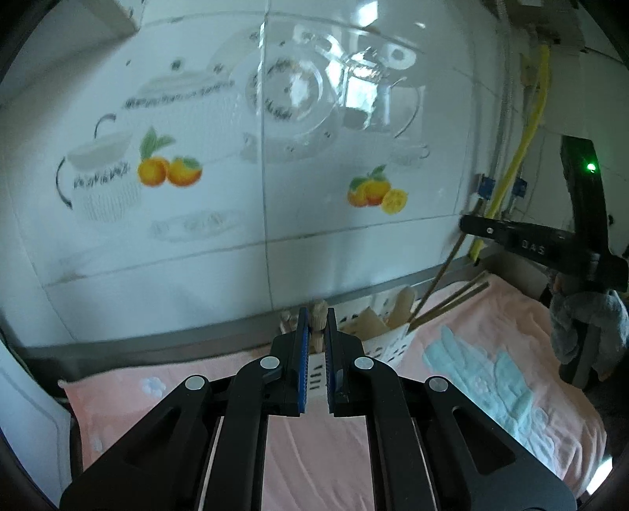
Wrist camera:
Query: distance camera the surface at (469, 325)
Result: Maybe 443 millimeters.
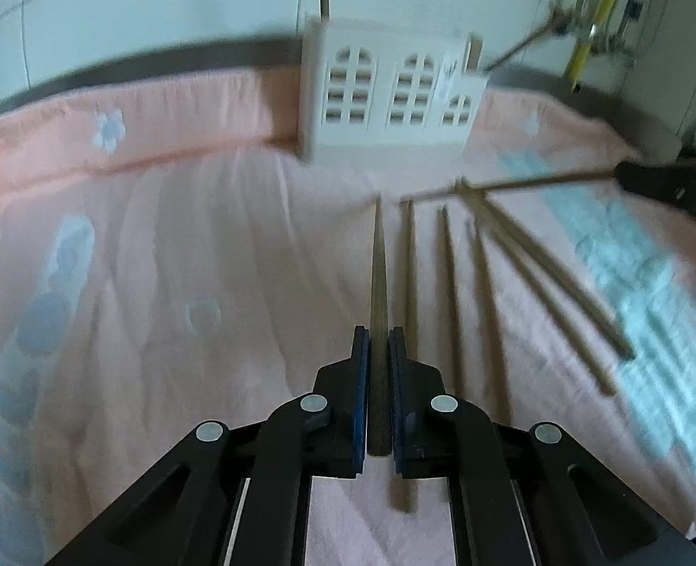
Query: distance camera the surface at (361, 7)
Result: Maybe 279 millimeters.
